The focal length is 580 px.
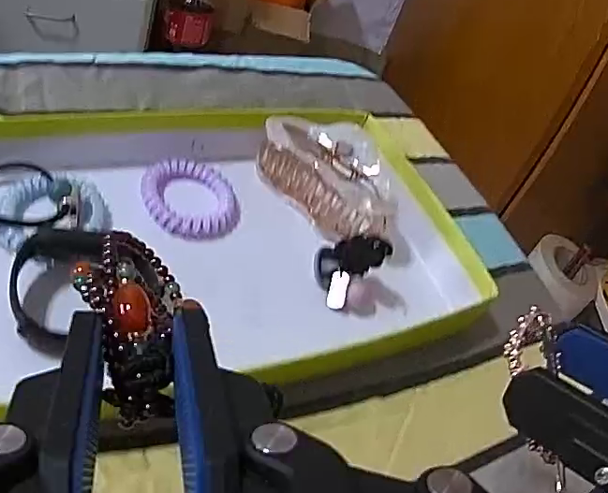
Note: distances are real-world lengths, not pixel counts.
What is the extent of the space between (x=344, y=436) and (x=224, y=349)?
0.07 metres

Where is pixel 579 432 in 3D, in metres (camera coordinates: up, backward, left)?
(-0.048, -0.133, -0.075)

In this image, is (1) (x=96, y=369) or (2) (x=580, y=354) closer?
(1) (x=96, y=369)

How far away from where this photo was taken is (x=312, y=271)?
301mm

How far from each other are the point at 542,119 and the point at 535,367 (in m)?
0.70

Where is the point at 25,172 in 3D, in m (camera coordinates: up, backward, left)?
(0.037, -0.271, 0.143)

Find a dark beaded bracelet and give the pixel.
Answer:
(130, 308)

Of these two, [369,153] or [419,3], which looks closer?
[369,153]

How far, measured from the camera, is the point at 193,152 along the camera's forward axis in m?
0.32

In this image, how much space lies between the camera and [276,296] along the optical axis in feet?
0.92

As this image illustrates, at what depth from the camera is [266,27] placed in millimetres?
1163

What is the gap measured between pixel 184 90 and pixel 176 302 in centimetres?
27.1

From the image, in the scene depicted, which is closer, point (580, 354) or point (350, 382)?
point (580, 354)

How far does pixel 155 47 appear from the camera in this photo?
3.649 ft

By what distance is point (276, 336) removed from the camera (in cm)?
26.5

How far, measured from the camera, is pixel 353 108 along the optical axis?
43.1cm

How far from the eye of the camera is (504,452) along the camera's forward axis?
0.27 meters
